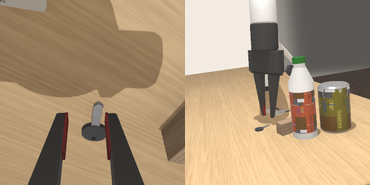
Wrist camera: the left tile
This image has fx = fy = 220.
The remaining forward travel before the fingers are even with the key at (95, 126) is 0.019m.
